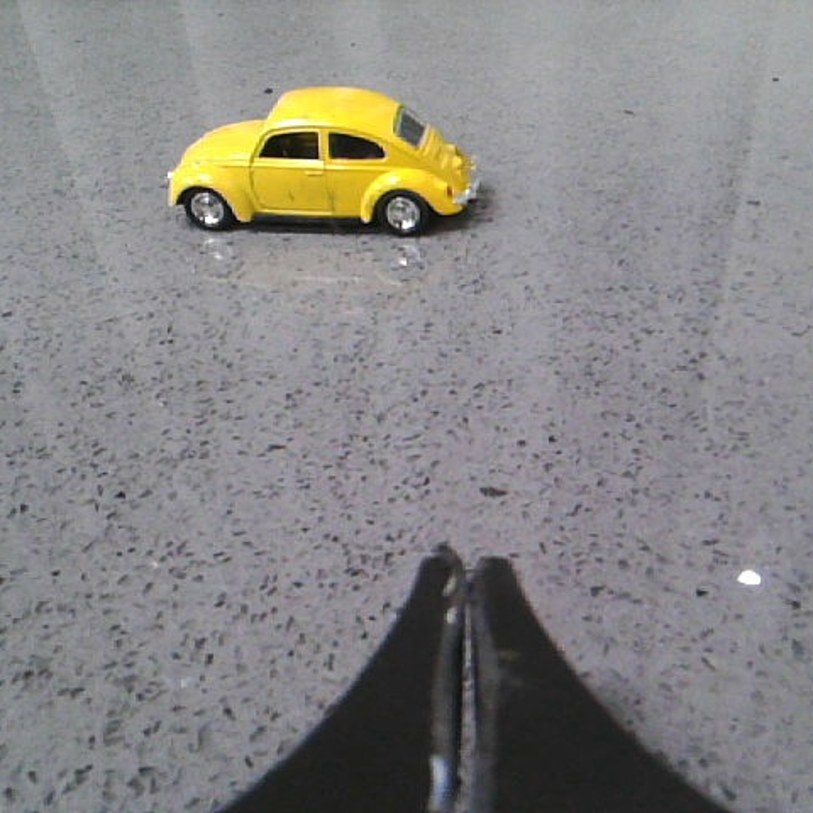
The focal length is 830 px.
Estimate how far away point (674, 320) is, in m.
0.247
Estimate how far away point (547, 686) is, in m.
0.081
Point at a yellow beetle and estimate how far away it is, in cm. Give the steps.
Pixel: (334, 151)
Edge pixels: (184, 155), (473, 163)
Size in pixels = √((473 − 184)² + (163 − 155)²) = 289 px
True size ≈ 10.4 cm
Distance = focal length × true size / size in pixels = 830 × 10.4 / 289 = 29.9 cm
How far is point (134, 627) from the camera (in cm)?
16.4
